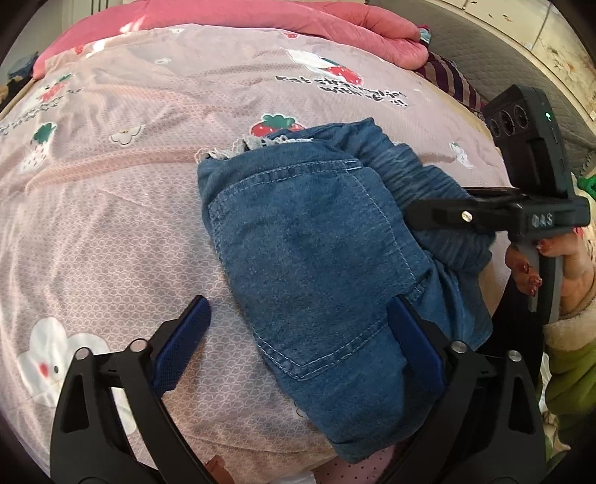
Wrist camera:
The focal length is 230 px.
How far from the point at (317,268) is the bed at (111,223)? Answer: about 0.131 m
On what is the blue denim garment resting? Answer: On a pink patterned bedsheet.
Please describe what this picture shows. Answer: A blue denim garment lies on a bed with a pink strawberry-patterned sheet, with dark gripper jaws in the foreground and a hand holding a black gripper device at the right.
